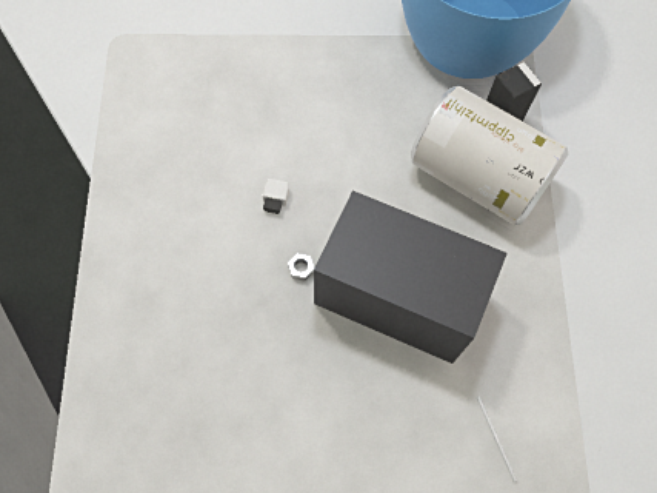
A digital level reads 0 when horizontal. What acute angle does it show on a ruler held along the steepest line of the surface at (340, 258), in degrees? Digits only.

0

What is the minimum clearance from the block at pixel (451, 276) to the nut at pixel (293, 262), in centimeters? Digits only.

1.1

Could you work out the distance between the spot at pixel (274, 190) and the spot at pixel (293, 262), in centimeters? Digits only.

6.8

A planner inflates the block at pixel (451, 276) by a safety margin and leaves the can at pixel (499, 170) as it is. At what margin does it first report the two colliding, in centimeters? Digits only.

5.2

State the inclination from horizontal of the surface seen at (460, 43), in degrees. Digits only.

84

